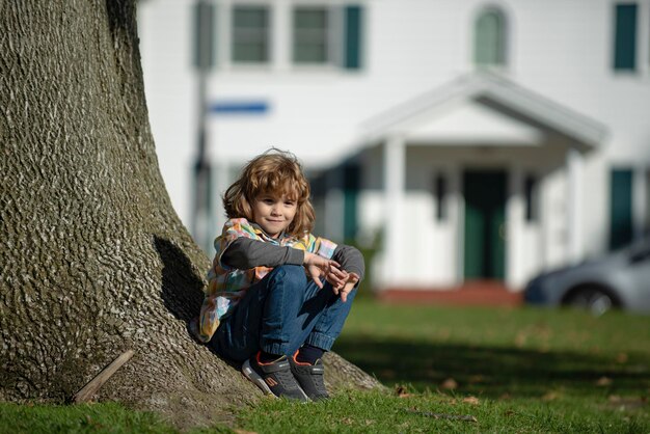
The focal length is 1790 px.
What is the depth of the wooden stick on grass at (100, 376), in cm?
810.8
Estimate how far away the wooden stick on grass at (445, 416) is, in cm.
847.1
